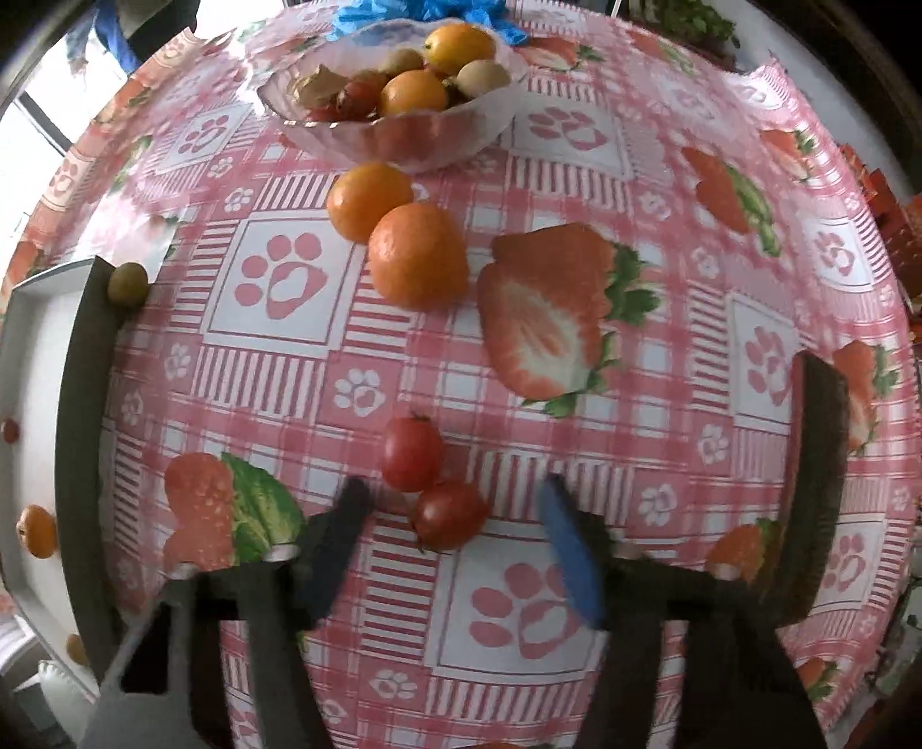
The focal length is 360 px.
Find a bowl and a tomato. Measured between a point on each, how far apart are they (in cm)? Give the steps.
Bowl: pixel (414, 142), depth ≈ 12.3 cm
Tomato: pixel (414, 448), depth ≈ 11.2 cm
Offset in the image plane ≈ 12.5 cm
Depth offset = 12.3 - 11.2 = 1.1 cm
Straight-line distance = √(offset in the image plane² + depth offset²) = √(12.5² + 1.1²) = 12.5 cm
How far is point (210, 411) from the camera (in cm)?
12.8
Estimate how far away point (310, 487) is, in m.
0.12
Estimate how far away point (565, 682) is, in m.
0.11
